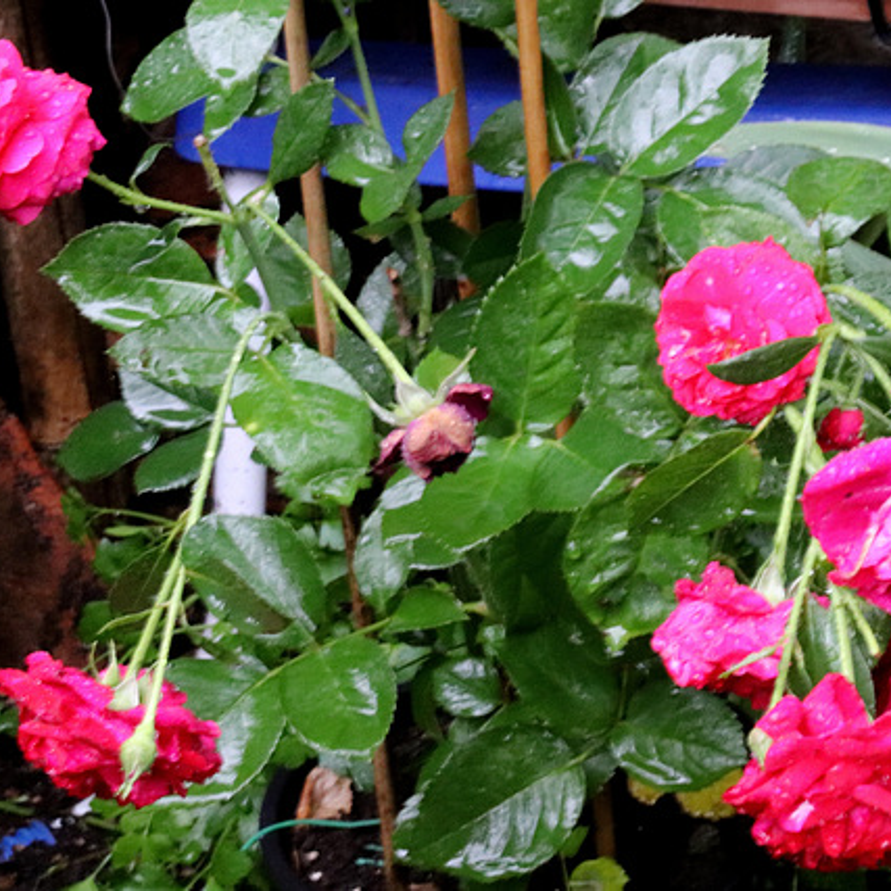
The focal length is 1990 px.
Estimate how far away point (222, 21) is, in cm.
74.5
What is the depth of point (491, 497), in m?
0.707
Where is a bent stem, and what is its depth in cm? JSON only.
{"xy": [176, 570], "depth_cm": 70.2}
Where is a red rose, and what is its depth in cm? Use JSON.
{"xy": [856, 783], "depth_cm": 58.4}
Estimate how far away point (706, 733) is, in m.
0.814
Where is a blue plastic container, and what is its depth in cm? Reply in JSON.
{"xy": [783, 94], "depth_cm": 117.8}
